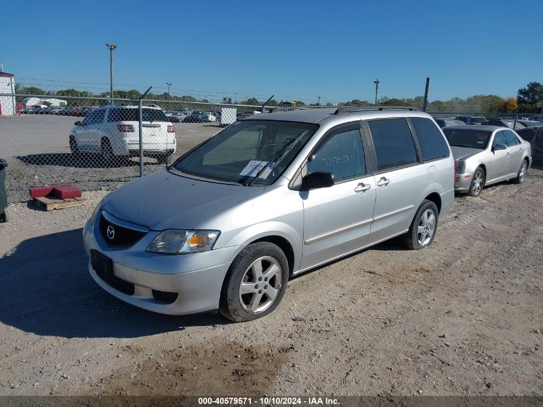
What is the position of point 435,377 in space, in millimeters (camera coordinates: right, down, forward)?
(1171, 1242, 3234)

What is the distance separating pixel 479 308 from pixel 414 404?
180cm

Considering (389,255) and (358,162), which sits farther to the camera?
(389,255)

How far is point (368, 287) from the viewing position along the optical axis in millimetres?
4784

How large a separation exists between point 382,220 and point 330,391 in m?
2.47

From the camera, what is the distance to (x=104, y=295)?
435cm

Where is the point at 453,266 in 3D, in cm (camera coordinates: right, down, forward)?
(221, 76, 550)

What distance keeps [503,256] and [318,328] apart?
3.33 metres

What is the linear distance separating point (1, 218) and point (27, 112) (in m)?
9.35

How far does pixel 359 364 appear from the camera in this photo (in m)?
3.38

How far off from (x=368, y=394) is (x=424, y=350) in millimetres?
789

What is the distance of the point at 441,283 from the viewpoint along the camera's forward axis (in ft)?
16.3

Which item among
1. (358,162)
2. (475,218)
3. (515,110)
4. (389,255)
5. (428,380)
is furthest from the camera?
(515,110)

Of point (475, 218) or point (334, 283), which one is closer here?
point (334, 283)

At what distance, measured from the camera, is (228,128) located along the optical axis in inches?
213

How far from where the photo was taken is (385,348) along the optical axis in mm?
3619

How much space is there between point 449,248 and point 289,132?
3041 millimetres

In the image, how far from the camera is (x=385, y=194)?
5030mm

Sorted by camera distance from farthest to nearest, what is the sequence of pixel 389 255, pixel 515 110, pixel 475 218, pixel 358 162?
pixel 515 110, pixel 475 218, pixel 389 255, pixel 358 162

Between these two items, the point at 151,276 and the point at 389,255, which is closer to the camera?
the point at 151,276

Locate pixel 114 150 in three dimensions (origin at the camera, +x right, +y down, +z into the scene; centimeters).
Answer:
(-417, -142, 1204)

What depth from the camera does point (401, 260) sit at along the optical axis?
5628mm

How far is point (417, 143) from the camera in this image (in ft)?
18.7
